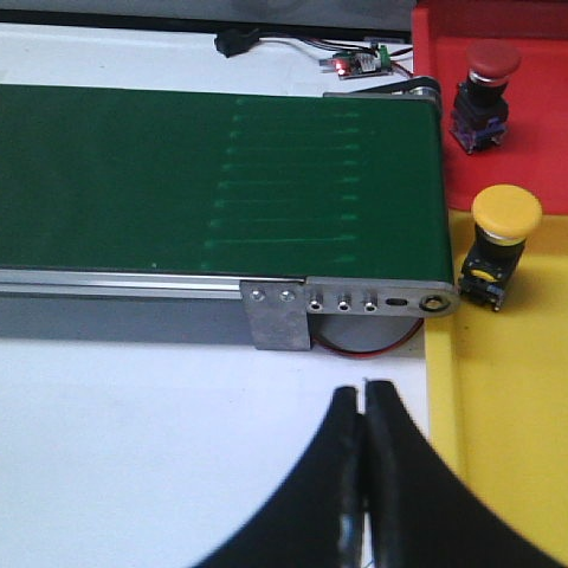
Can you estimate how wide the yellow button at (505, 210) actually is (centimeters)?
My estimate is 3.7 cm.

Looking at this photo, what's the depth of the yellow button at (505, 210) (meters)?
It's 0.318 m away.

